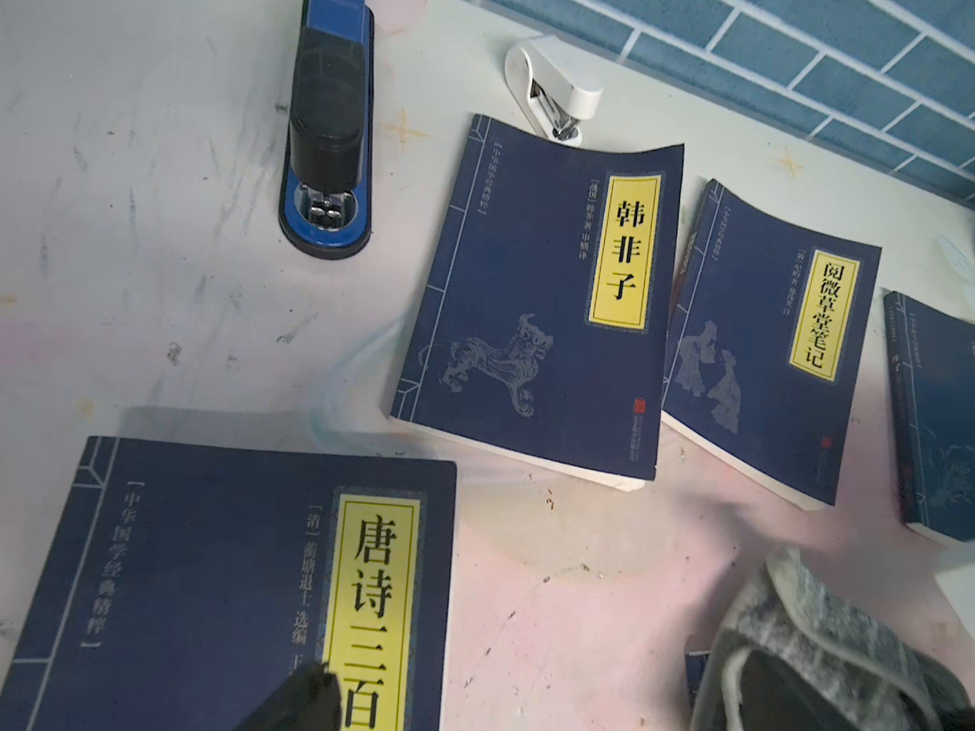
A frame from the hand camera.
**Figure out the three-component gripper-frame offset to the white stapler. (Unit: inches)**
right by 0.4 inches; up by 4.1 inches; forward by 10.5 inches

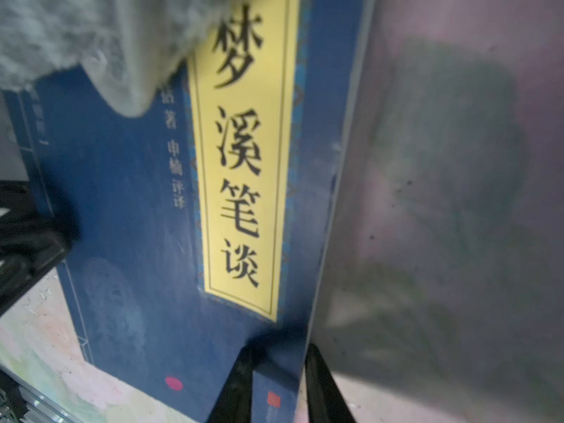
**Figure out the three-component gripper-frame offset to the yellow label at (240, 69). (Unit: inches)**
left by 0.3 inches; up by 3.6 inches; forward by 0.1 inches

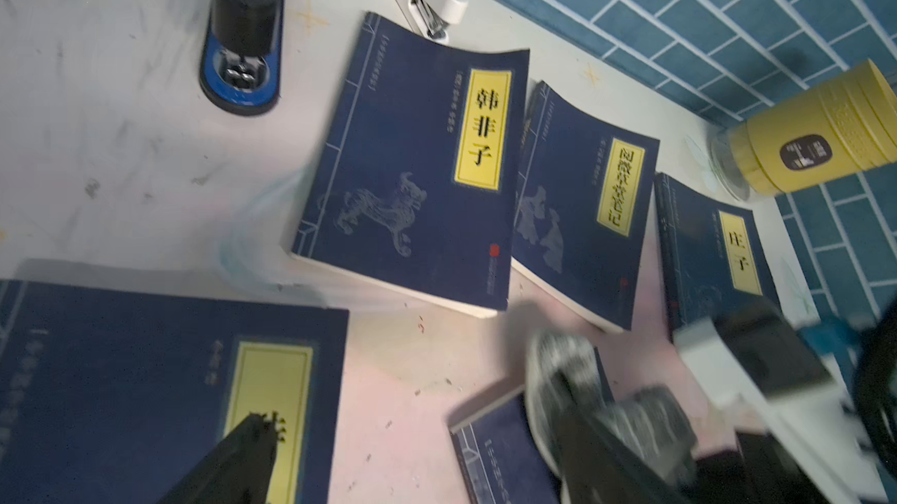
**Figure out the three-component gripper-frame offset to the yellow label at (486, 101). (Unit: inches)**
right by 2.0 inches; up by 1.9 inches; forward by 7.8 inches

